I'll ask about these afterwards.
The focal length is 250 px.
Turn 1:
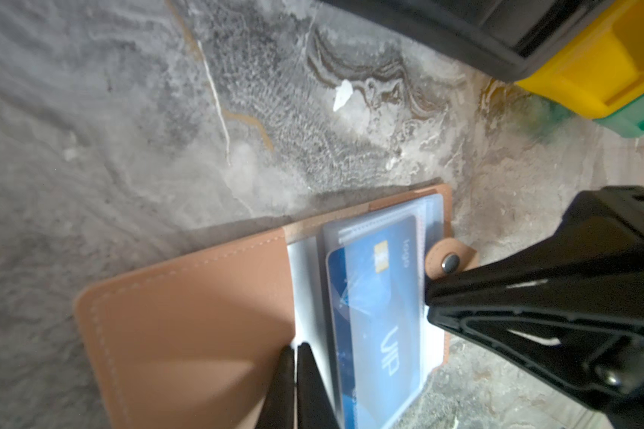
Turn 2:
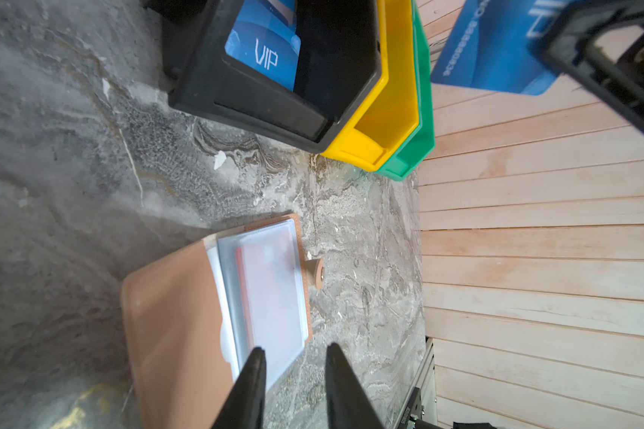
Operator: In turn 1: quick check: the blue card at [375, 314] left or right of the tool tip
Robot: Right
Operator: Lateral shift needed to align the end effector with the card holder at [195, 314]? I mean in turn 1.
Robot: 2.8 cm to the left
